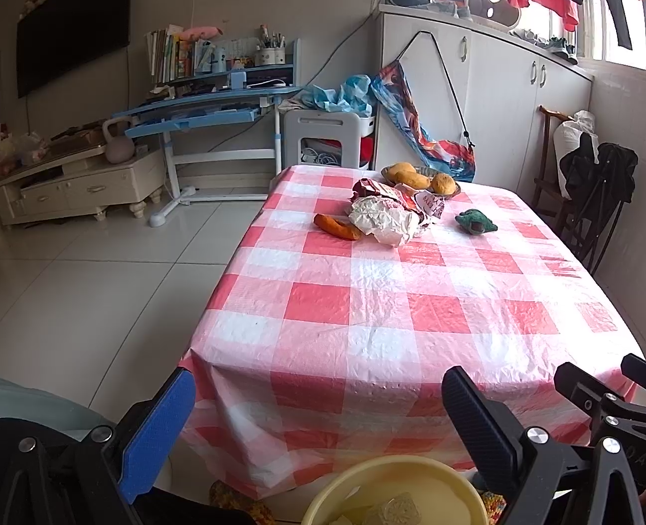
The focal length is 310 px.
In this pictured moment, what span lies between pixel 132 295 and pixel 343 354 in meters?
0.957

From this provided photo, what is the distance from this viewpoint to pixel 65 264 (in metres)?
1.061

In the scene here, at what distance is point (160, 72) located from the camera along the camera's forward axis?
1140mm

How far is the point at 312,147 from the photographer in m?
1.333

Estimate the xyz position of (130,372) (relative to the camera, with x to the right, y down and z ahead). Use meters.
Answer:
(-0.511, 0.282, 0.659)

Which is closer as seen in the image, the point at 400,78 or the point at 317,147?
the point at 400,78

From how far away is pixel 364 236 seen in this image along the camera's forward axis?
38.6 cm

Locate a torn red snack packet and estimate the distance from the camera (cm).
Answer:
(379,189), 38.9 cm

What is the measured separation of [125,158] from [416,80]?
1430mm

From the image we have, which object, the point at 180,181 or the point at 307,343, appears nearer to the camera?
the point at 307,343

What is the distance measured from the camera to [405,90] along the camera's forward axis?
1.127 meters

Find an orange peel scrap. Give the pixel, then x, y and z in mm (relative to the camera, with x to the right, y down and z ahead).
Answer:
[334, 226], at (14, -45, 382)

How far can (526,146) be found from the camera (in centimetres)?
122.6

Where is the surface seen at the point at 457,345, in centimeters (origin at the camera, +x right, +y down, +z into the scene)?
(11.4, 6.8, 23.6)

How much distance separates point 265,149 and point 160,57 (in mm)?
752

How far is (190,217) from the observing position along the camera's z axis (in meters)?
1.394

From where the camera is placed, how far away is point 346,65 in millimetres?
1301

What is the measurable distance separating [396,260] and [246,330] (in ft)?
0.613

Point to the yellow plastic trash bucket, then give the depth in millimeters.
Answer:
[463, 488], 259 millimeters

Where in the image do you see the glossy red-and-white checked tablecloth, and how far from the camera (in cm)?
[418,308], 27.6 cm

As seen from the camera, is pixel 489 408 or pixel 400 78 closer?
pixel 489 408

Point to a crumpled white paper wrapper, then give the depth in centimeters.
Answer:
(384,219), 36.0 centimeters
